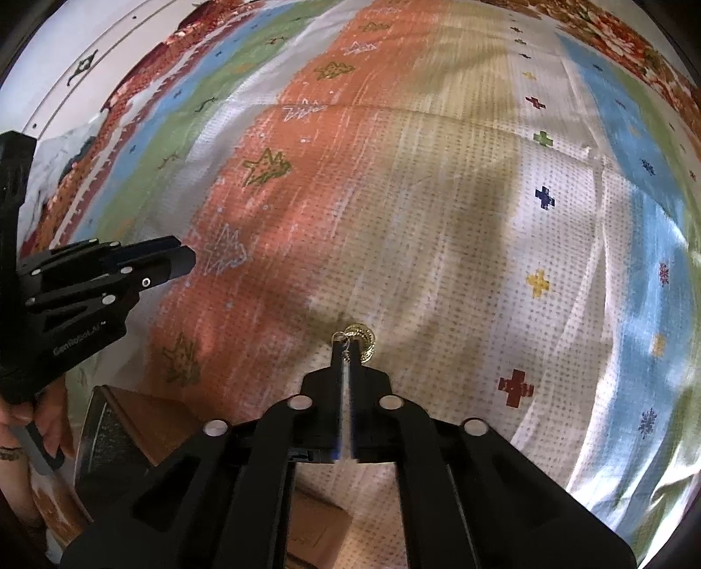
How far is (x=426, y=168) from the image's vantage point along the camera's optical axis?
154 mm

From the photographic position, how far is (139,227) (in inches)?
7.44

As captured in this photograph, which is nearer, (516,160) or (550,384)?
(550,384)

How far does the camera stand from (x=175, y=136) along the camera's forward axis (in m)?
0.22

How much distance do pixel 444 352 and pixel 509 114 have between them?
7.33 inches

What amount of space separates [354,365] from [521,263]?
10.6 cm

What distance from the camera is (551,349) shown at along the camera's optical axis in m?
0.11

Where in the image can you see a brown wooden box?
(132, 420)

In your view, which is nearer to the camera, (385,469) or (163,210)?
(385,469)

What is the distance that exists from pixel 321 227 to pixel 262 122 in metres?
0.13

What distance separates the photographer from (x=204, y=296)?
161mm

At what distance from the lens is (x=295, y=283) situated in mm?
150

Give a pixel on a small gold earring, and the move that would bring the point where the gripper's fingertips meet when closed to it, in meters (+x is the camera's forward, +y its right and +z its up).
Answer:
[366,339], offset (0.005, 0.008, 0.010)

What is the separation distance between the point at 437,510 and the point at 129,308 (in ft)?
0.45

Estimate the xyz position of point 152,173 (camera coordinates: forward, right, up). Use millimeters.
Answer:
(211, -210, 121)

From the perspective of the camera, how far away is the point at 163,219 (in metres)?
0.18

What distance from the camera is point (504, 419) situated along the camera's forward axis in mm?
105

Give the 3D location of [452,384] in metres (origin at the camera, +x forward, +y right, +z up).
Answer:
(0.119, 0.051, -0.048)

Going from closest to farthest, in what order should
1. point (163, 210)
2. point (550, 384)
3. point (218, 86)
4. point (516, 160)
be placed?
point (550, 384), point (516, 160), point (163, 210), point (218, 86)
